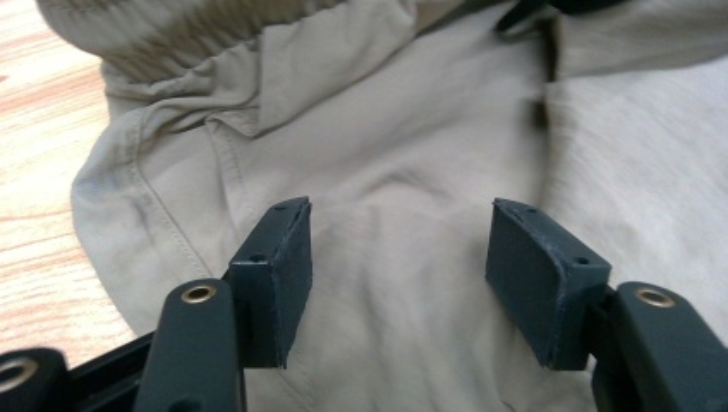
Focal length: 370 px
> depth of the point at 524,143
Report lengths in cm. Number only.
11.7
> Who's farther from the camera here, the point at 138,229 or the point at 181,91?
point at 181,91
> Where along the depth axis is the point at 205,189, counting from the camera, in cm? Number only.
11.1
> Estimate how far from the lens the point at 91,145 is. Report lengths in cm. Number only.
12.3
